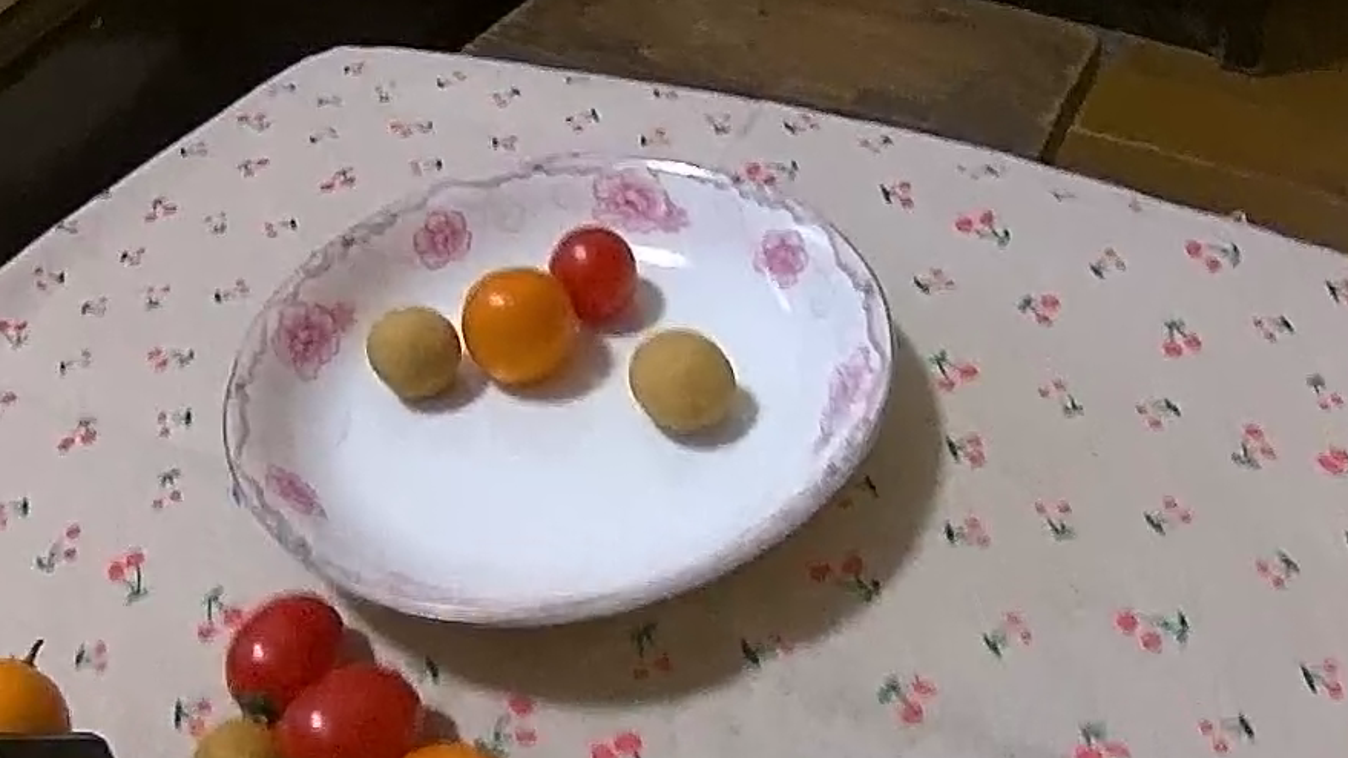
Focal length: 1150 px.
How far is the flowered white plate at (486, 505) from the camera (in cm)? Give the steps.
Actual size ≈ 18.1 cm
Edges: (231, 461), (889, 319)
Size in the image = √((889 − 231)² + (461 − 319)²) = 673 px
Depth = focal length × actual size / size in the image = 1150 × 18.1 / 673 = 30.9 cm
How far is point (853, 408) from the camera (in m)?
0.287
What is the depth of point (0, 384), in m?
0.365
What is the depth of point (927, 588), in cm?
28.5
